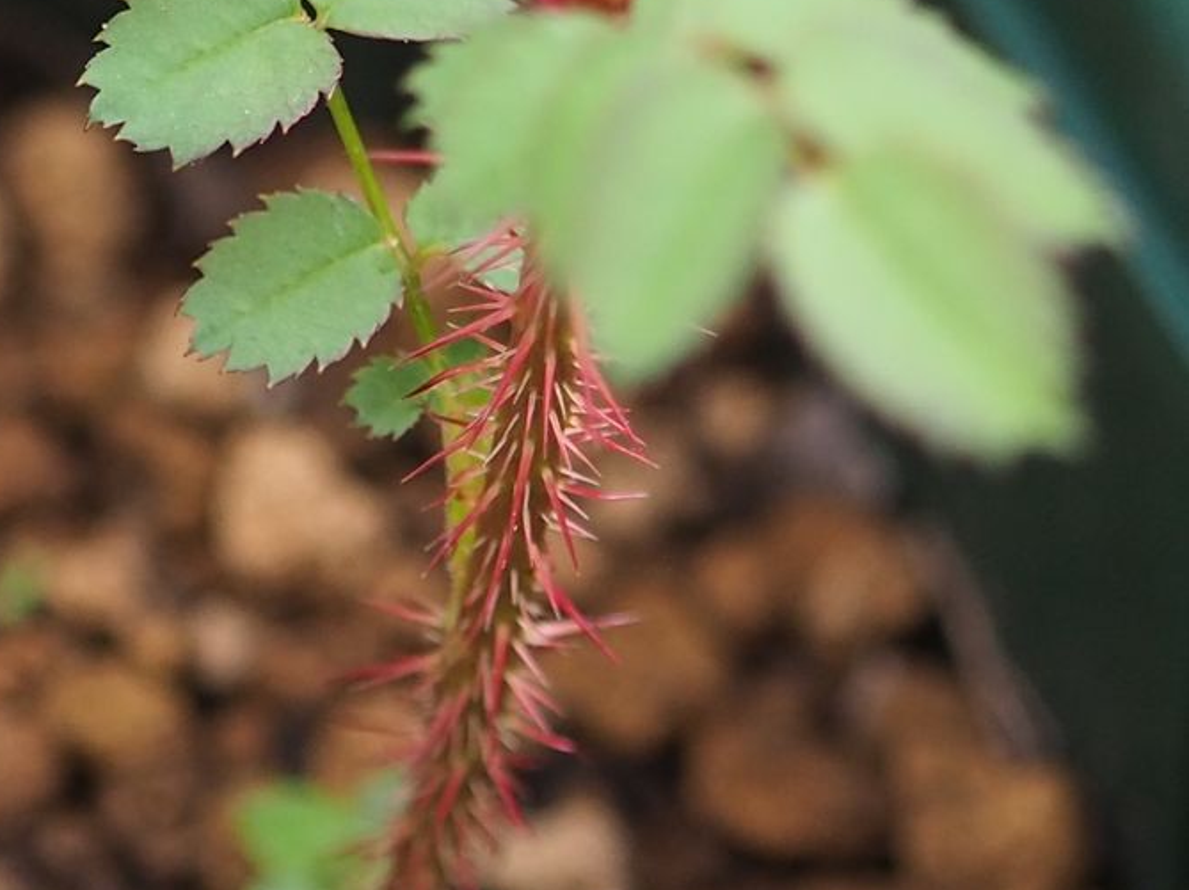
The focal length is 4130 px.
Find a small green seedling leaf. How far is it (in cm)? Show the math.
Pixel: (656, 205)
Endpoints: (622, 379), (686, 59)
Span in pixels = sqrt((686 - 622)^2 + (379 - 59)^2) = 326 px
Real span ≈ 1.2 cm
Depth = focal length * real span / span in pixels = 4130 * 1.2 / 326 = 15.2 cm
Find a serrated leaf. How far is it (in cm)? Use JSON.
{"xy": [802, 13], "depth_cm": 15.3}
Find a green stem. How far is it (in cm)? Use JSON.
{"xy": [340, 116], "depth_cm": 19.1}
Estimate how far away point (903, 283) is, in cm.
14.3
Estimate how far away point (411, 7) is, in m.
0.190
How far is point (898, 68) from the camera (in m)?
0.149
